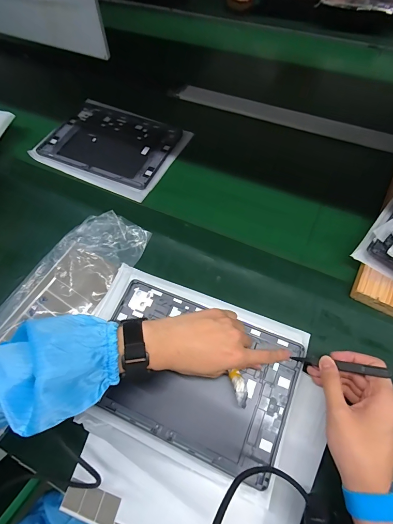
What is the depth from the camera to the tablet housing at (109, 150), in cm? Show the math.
Edge pixels: (36, 151), (182, 132)
Actual size across the view ≈ 30.3 cm
Apparent size = √((182 - 36)² + (151 - 132)²) = 147 px
Focal length ≈ 290 px
Depth = focal length × actual size / apparent size = 290 × 30.3 / 147 = 59.8 cm
